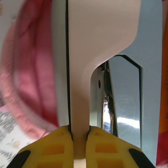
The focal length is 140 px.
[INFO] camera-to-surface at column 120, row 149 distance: 63 millimetres.
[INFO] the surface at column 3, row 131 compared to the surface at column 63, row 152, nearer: The surface at column 63, row 152.
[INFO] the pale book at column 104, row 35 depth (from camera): 68 millimetres.
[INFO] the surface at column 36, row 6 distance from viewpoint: 180 millimetres.
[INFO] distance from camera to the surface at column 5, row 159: 196 millimetres.
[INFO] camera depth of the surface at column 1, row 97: 184 millimetres.
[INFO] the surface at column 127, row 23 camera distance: 69 millimetres.
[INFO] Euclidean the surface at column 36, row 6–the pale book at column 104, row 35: 156 millimetres.
